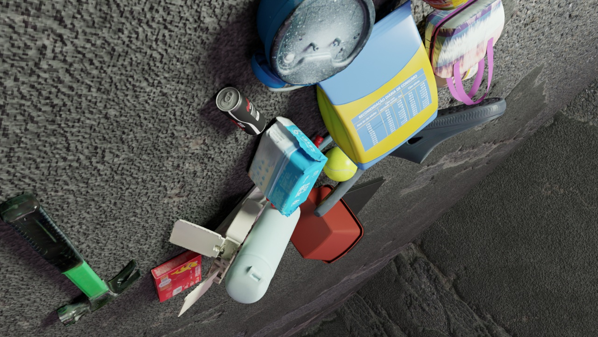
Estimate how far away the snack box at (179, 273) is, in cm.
80.6
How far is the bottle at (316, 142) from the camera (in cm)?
72.1
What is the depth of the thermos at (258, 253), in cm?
70.8
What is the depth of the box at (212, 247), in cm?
70.2
